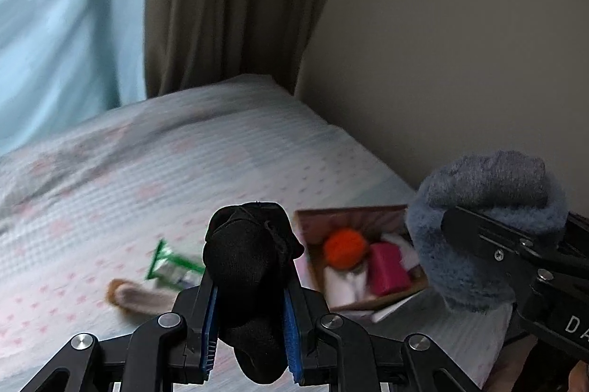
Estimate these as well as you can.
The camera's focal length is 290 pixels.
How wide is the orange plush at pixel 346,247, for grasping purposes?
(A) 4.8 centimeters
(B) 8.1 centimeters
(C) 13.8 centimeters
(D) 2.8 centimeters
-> (B)
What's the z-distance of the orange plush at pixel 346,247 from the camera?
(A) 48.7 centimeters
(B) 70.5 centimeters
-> (A)
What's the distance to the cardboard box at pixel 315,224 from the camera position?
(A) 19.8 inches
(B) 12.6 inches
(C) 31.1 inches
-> (A)
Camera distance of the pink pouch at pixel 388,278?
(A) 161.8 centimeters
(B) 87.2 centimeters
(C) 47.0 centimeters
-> (C)
